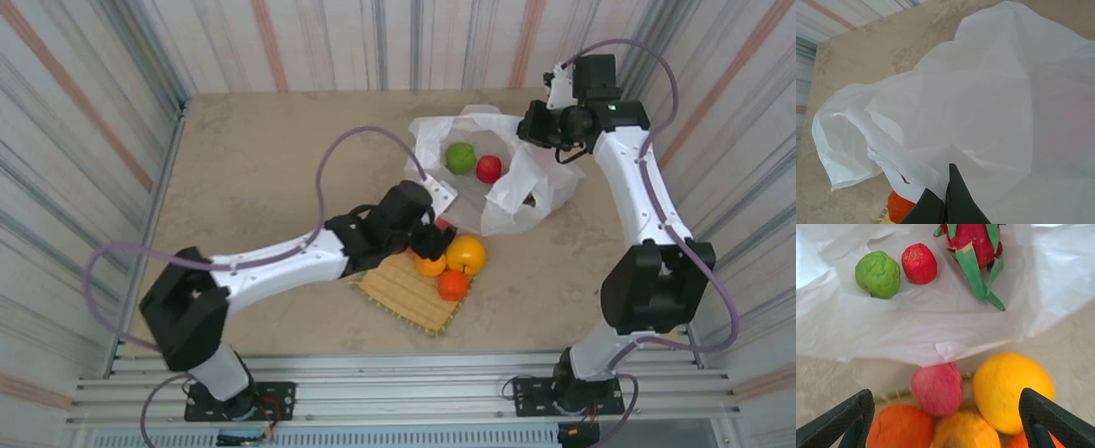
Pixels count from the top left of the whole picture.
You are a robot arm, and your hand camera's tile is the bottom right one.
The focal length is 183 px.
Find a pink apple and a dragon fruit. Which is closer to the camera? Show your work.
Pink apple: at (937, 388), depth ≈ 18.1 cm
Dragon fruit: at (971, 242), depth ≈ 26.8 cm
Comparison: 18.1 < 26.8
Answer: pink apple
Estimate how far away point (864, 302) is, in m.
0.33
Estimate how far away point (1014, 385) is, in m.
0.16
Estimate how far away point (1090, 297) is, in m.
0.29
